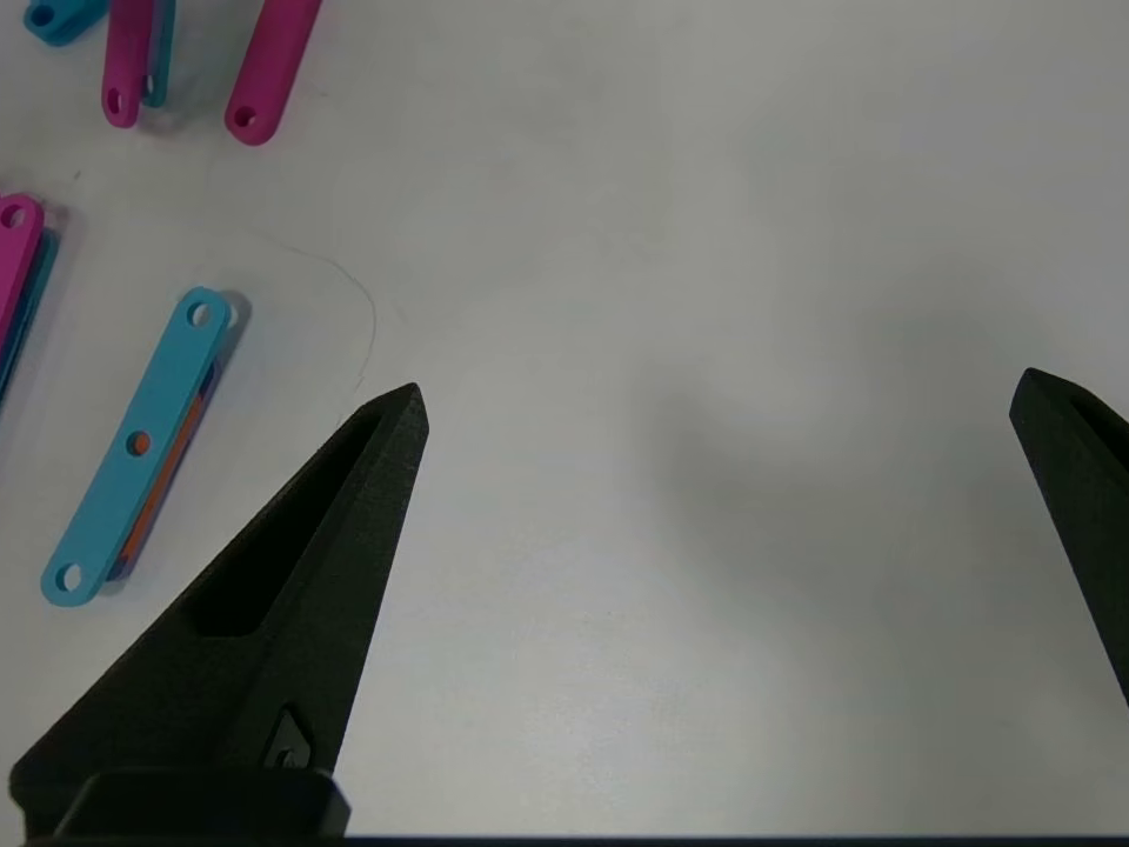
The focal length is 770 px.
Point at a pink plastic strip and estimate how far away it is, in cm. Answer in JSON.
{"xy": [14, 219], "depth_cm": 29.4}
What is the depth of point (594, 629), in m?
0.250
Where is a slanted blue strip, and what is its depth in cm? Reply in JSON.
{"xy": [82, 562], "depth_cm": 25.8}
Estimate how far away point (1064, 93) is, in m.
0.269
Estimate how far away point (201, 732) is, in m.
0.065
